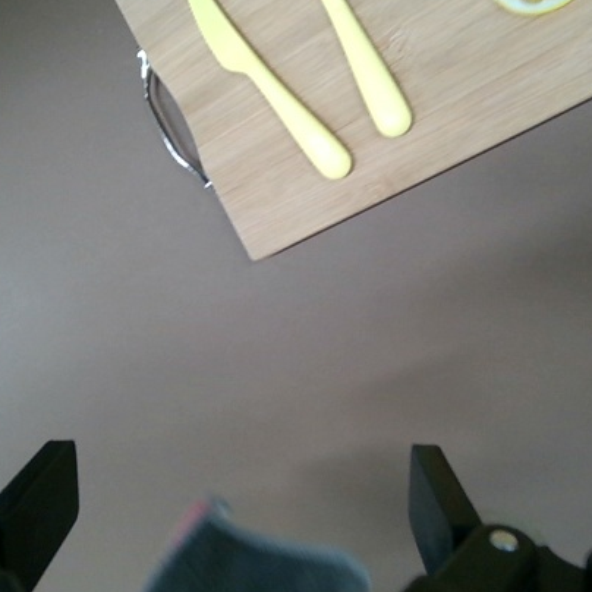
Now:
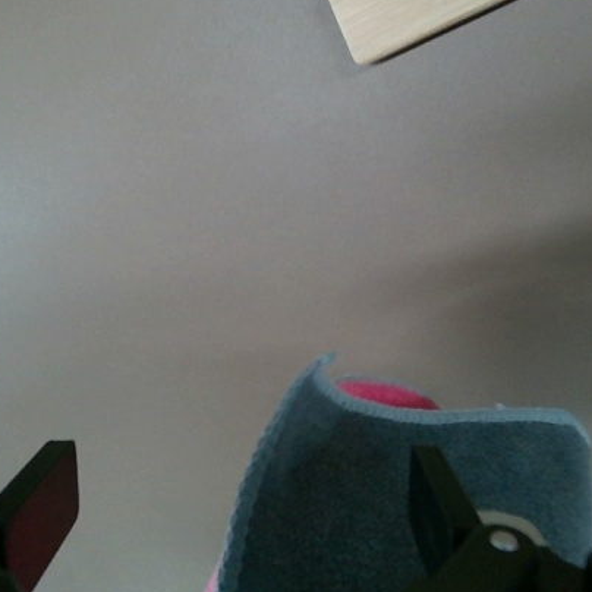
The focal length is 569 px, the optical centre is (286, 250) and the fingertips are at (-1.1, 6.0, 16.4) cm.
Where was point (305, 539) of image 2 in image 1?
out of view
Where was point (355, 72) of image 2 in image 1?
[253, 263]
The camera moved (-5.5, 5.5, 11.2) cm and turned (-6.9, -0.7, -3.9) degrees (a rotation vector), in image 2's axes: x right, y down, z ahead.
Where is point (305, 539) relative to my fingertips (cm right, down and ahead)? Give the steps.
In image 1: out of view, so can't triangulate
Depth ≈ 16.9 cm
Right of the camera = (x − centre x) × depth / focal length = (305 − 286) × 16.9 / 569 = 0.6 cm
Down from the camera = (y − centre y) × depth / focal length = (539 − 250) × 16.9 / 569 = 8.6 cm
From the fingertips = (right, down, depth) − fingertips = (0.6, 8.6, 16.9) − (-1.1, 6.0, 16.4) = (1.7, 2.6, 0.5) cm
Between the fingers? no
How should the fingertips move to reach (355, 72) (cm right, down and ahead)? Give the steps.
In image 1: (253, 263)
Lens distortion: small
Corrected for the turn = (253, 263) rotated by (6.9, 0.7, 3.9) degrees = (261, 192)
Shift in y = 192 − 72 = 120 px
Pixels from centre = 192 − 250 = -58 px
Depth = (focal length × move down − pixels from centre × move ahead) / shift = (569 × 5.5 − (-58) × 11.2) / 120 = (3129.5 − (-649.6)) / 120 = 3779.1 / 120 = 31.5 cm
Right of the camera = (x − centre x) × depth / focal length = (355 − 286) × 31.5 / 569 = 3.8 cm
Down from the camera = (y − centre y) × depth / focal length = (72 − 250) × 31.5 / 569 = -9.9 cm
From the fingertips = (right, down, depth) − fingertips = (3.8, -9.9, 31.5) − (-1.1, 6.0, 16.4) = (4.9, -15.9, 15.1) cm
Between the fingers? no
